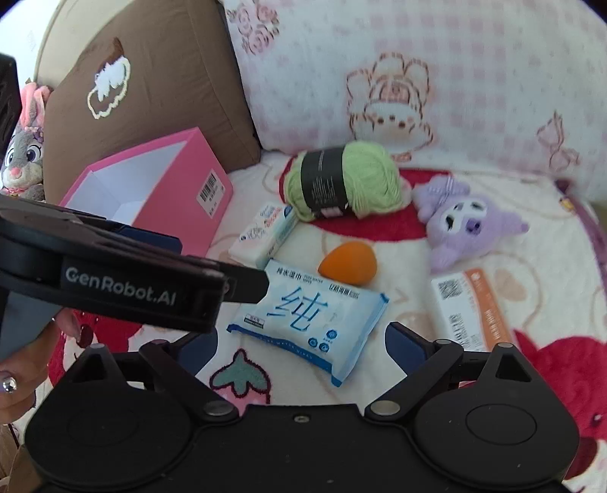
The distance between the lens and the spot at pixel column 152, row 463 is 1.4 inches.
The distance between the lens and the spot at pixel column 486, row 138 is 9.8 inches.
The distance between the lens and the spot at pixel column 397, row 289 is 9.5 inches.
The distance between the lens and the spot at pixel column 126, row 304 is 2.8 inches.
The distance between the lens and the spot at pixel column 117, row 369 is 2.5 inches.
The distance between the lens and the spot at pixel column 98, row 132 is 14.5 inches.
